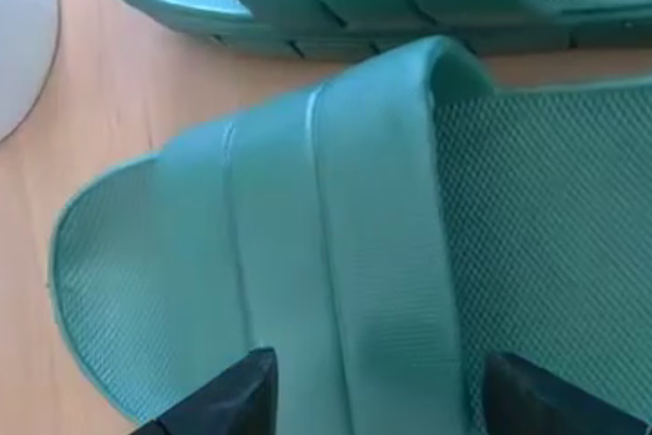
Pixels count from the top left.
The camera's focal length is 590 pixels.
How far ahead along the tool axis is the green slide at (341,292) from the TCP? 0.016 meters
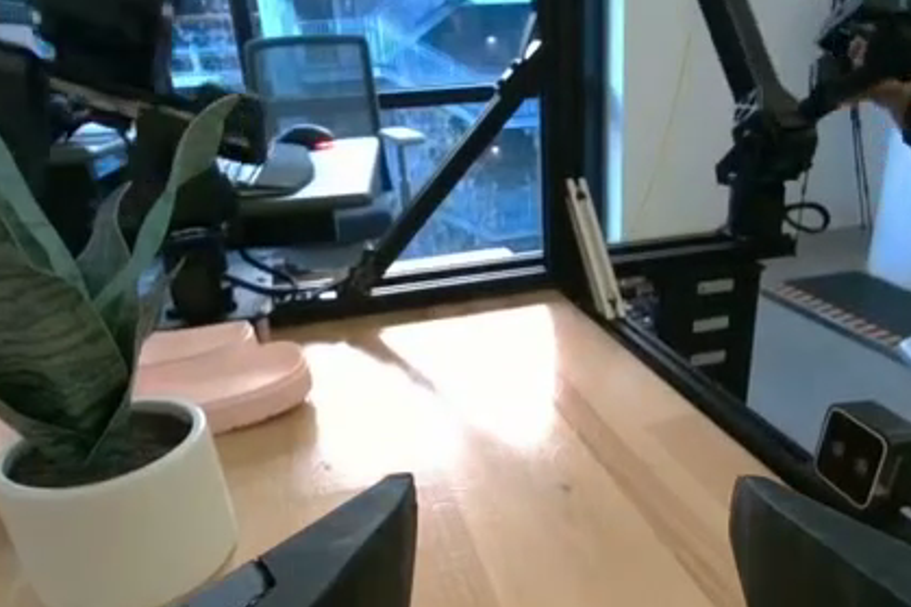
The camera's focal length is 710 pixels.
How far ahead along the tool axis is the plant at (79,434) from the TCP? 0.201 meters
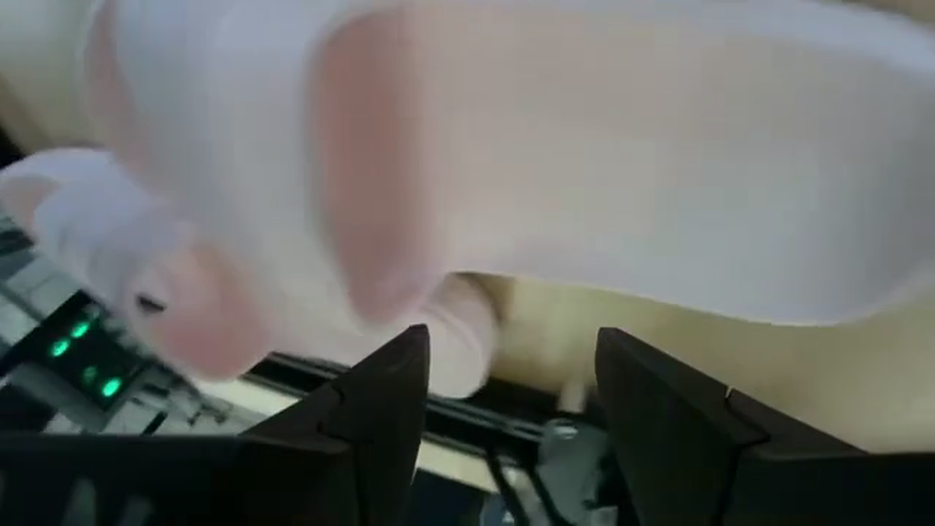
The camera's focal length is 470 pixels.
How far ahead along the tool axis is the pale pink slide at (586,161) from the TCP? 0.053 meters
